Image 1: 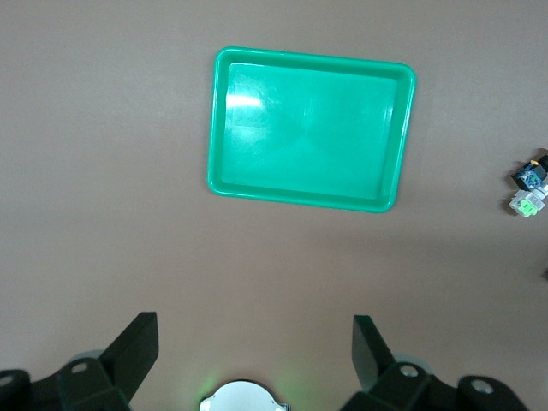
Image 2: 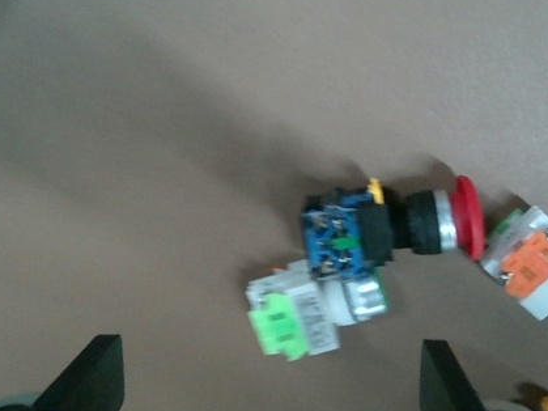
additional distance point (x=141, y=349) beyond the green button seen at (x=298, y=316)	4.8 cm
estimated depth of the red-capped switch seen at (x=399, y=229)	22.0 cm
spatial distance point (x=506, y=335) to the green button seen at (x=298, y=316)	11.4 cm
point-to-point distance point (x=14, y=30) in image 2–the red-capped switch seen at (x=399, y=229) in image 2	19.7 cm
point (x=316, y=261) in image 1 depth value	64.3 cm
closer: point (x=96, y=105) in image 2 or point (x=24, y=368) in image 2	point (x=96, y=105) in image 2
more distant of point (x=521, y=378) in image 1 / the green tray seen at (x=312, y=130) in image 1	point (x=521, y=378) in image 1
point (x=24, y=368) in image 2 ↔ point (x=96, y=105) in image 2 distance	15.7 cm
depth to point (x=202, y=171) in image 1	61.6 cm
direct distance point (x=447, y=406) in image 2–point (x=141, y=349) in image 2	20.0 cm
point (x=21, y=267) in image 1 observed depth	67.1 cm
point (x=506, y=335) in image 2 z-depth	26.1 cm
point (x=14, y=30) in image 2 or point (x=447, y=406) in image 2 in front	point (x=447, y=406) in image 2
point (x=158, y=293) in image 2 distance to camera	27.2 cm
